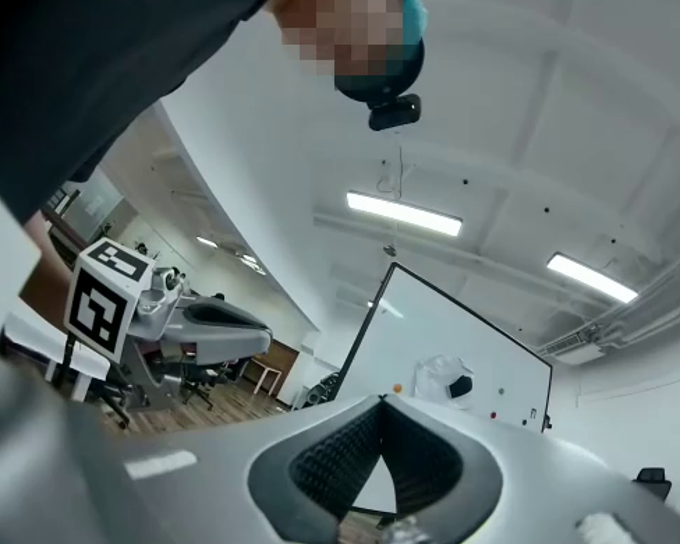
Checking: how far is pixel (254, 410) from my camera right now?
324.9 centimeters
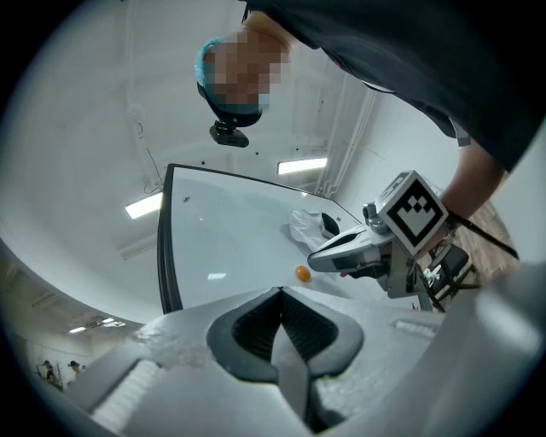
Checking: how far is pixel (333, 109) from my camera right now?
252.2 centimeters
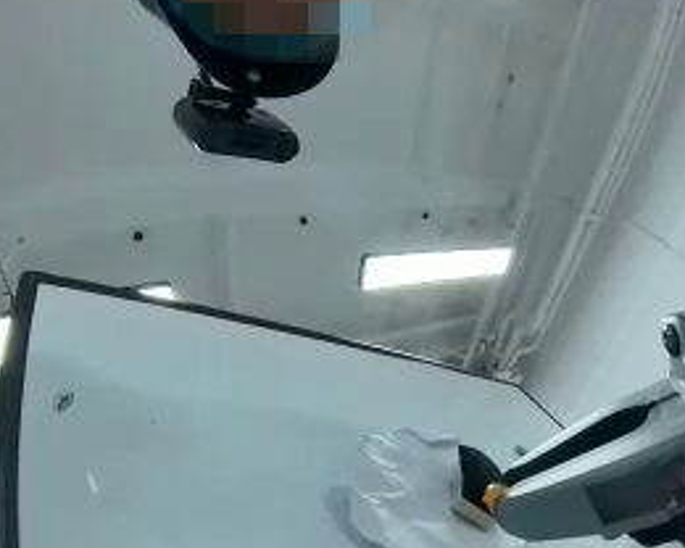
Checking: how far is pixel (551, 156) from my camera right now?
320.1 centimeters
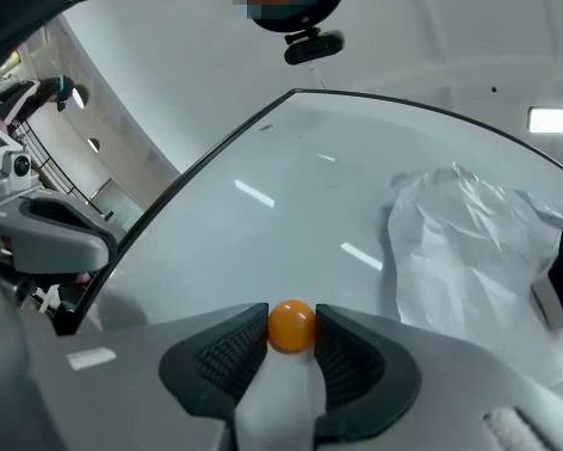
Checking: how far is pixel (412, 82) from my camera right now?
136.5 centimeters
